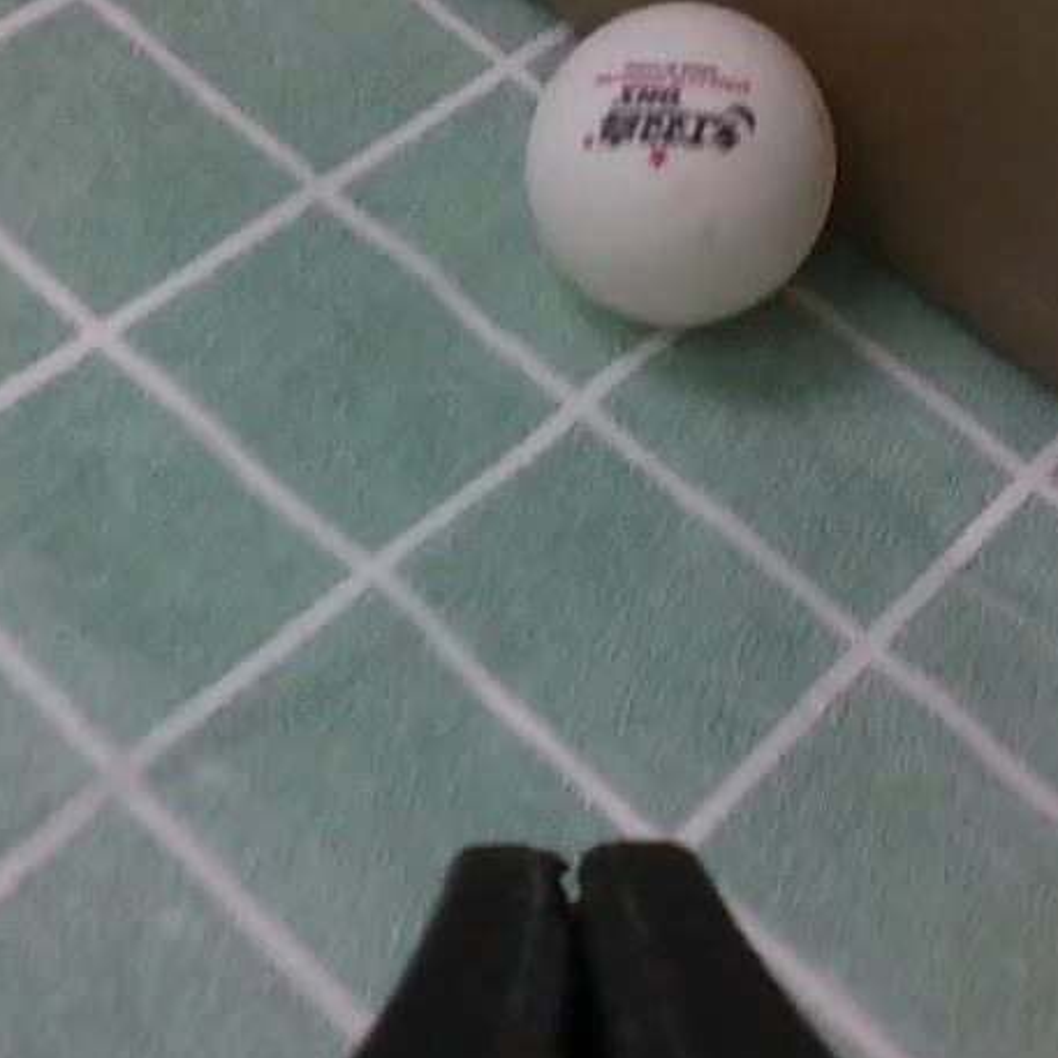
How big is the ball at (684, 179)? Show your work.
Actual size ~ 4.0 cm
Edge pixels: (630, 15), (730, 316)
Size in the image = sqrt((730 - 630)**2 + (316 - 15)**2) = 317 px
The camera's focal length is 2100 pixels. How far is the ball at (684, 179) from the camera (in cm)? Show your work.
Distance = focal length * actual size / size in the image = 2100 * 4.0 / 317 = 26.5 cm
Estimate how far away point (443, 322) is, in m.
0.282
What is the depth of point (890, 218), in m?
0.292
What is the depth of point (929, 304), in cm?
30.3
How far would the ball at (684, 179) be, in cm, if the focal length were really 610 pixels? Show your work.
Distance = focal length * actual size / size in the image = 610 * 4.0 / 317 = 7.7 cm
